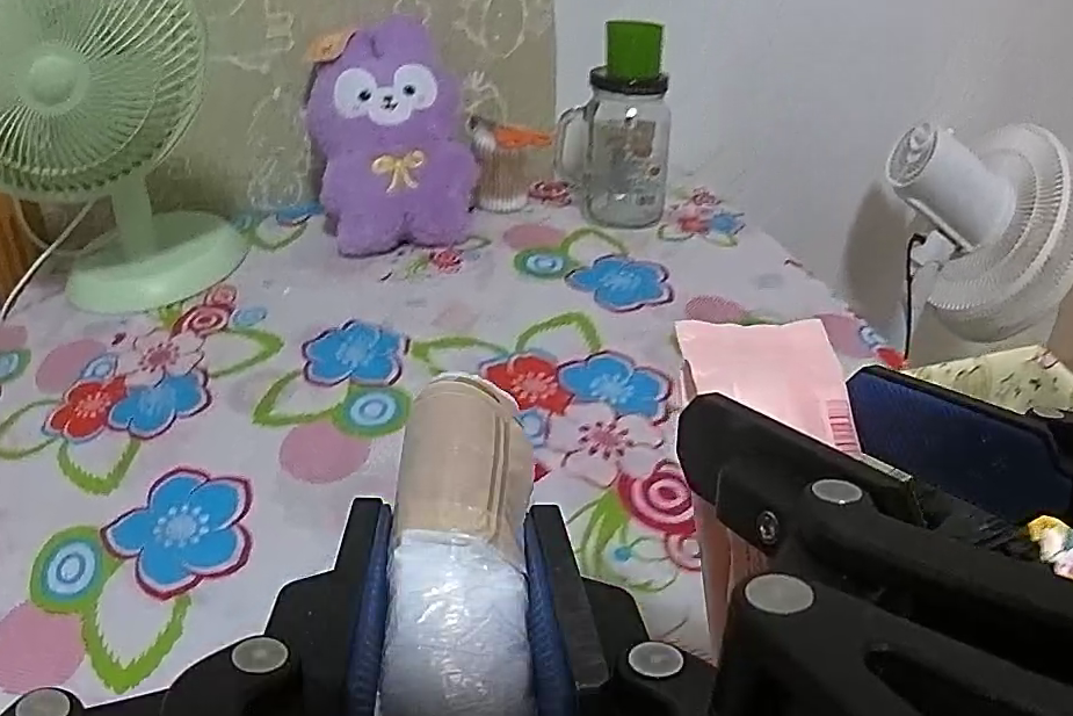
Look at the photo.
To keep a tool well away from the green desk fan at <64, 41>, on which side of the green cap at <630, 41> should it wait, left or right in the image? right
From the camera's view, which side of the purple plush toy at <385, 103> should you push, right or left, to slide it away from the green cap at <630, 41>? right
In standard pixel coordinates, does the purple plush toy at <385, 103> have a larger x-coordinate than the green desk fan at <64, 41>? yes
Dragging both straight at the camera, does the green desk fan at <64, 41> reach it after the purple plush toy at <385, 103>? no
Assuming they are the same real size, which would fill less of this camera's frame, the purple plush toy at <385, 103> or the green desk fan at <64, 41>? the purple plush toy
